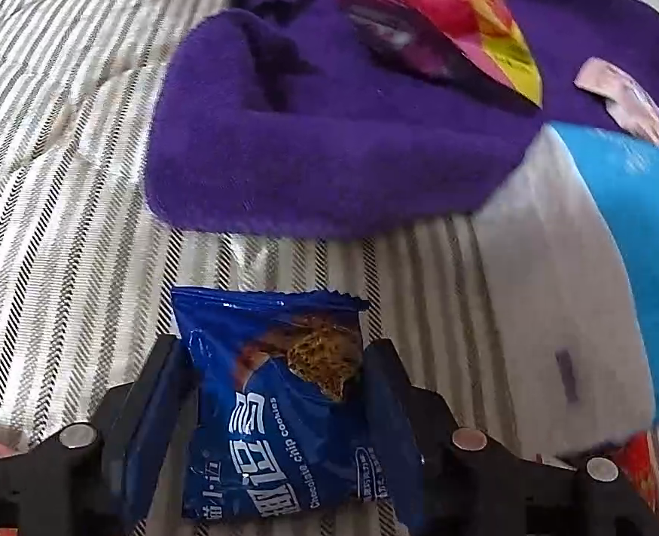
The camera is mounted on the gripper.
(1) Which one is more distant from the lens: the spot at (71, 403) or the spot at (277, 253)?
Solution: The spot at (277, 253) is further.
(2) Which one is more distant from the lens: the spot at (22, 411) or the spot at (439, 277)?
Solution: The spot at (439, 277) is further.
(3) Which one is more distant from the lens: the spot at (23, 290) or the spot at (621, 69)?
Solution: The spot at (621, 69) is further.
(4) What's the range from the camera to the spot at (553, 7)?
Solution: 10.7 in.
(5) Distance between the spot at (22, 411) and the spot at (277, 253) please
Solution: Roughly 3.6 in in a straight line.
